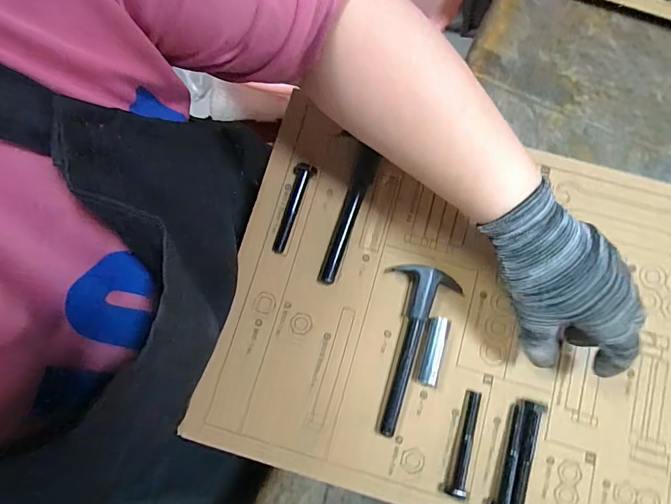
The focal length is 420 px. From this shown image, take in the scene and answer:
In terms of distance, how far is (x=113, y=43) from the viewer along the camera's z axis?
17.5cm

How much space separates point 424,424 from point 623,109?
1.047ft

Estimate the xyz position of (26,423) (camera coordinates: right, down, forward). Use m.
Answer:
(-0.148, 0.082, 0.202)

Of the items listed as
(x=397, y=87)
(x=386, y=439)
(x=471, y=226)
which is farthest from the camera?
(x=471, y=226)

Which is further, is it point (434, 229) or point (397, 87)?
point (434, 229)

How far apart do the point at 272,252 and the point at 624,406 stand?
299mm

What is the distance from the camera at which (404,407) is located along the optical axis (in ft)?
1.047

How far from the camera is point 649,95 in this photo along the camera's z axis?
364mm

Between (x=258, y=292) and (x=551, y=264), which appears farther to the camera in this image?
(x=258, y=292)

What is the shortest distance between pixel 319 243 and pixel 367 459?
0.557 ft

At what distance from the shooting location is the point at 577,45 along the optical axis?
0.377m

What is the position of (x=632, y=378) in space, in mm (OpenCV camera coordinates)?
(231, 98, 323)

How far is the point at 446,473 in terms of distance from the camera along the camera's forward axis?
310 millimetres

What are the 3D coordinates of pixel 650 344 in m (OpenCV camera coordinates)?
(0.249, 0.073, 0.328)

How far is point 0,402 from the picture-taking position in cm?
19.0

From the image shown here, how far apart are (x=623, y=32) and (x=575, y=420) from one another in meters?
0.340

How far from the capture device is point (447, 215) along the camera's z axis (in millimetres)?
347

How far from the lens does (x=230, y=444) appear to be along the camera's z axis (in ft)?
1.028

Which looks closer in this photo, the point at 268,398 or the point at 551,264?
the point at 551,264

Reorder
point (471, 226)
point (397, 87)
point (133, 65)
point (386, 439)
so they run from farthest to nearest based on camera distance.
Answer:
point (471, 226) > point (386, 439) > point (397, 87) > point (133, 65)

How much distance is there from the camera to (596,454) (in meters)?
0.311

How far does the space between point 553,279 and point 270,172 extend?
22.8 cm

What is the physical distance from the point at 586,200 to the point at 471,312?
13.6cm
